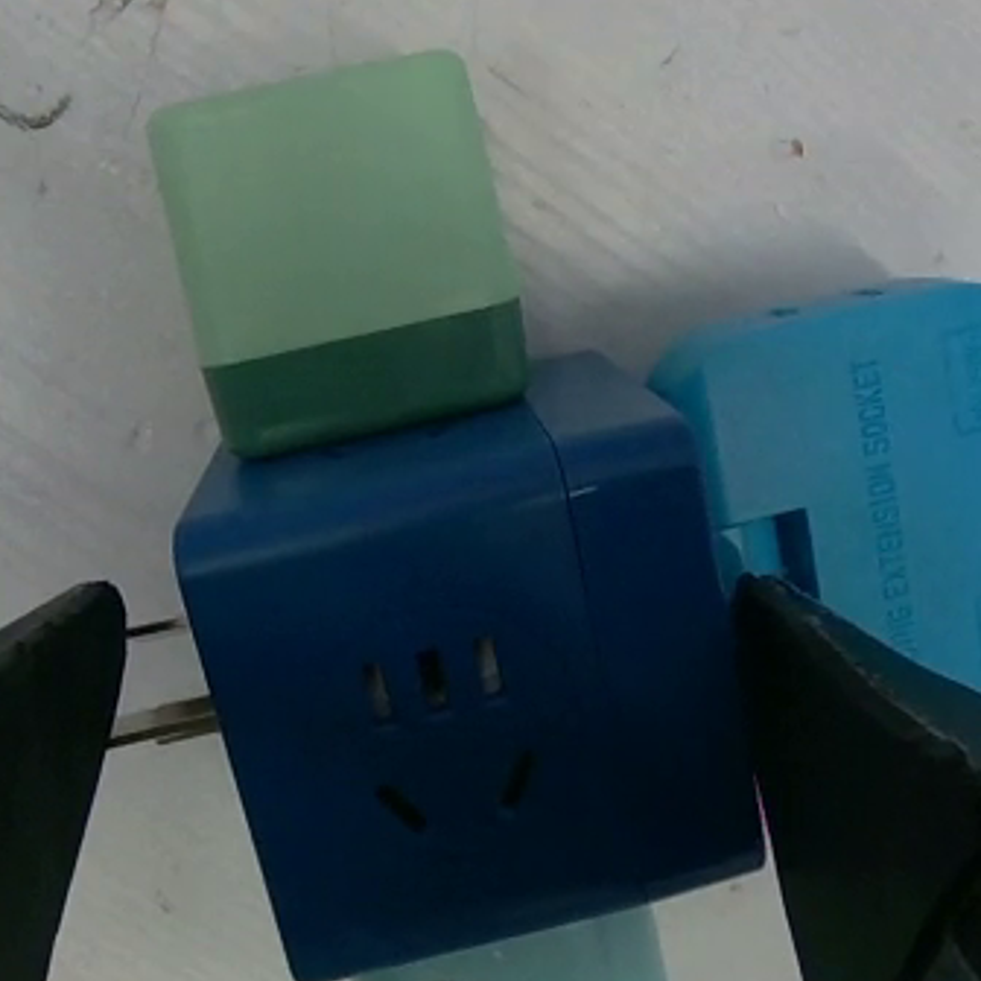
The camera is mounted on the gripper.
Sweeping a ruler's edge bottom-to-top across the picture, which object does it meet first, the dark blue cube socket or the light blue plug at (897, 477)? The dark blue cube socket
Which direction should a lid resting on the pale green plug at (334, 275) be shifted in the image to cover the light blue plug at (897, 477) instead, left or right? Right
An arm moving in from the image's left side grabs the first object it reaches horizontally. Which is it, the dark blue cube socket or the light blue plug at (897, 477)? The dark blue cube socket
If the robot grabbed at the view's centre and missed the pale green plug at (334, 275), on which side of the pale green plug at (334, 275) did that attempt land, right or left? Right
